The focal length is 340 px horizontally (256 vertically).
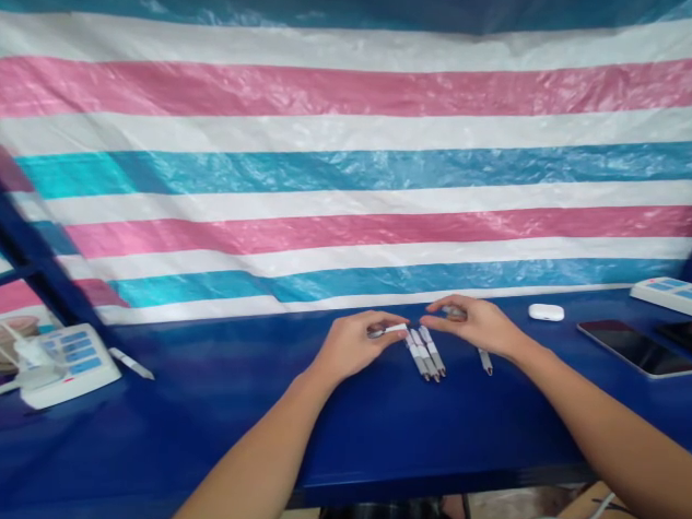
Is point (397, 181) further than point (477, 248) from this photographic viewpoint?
No

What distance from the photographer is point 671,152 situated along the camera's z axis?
0.524 m

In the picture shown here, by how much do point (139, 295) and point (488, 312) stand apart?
634mm

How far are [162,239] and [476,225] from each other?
1.797 ft

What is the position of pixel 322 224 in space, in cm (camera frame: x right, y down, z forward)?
(-3.7, -7.7, 62.2)

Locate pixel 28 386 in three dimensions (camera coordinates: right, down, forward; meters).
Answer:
(-0.398, 0.215, 0.459)

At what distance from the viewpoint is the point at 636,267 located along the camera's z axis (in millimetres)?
628

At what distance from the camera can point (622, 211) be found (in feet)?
1.926

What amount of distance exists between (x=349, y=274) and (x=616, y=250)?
519 mm

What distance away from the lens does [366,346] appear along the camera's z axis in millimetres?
400

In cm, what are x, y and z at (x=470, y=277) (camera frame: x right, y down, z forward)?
(24.9, 4.7, 65.9)

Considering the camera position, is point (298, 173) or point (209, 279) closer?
point (298, 173)

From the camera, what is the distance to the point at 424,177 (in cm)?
57.8

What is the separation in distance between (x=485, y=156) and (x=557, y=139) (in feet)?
0.407

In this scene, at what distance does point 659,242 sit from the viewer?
596mm

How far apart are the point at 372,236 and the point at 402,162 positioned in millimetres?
171

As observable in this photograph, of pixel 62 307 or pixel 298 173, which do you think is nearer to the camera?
pixel 298 173

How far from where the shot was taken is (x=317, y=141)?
54.6cm

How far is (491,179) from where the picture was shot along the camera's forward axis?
1.924 feet

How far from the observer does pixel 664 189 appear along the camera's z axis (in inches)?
21.75

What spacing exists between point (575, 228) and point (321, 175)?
0.476 metres
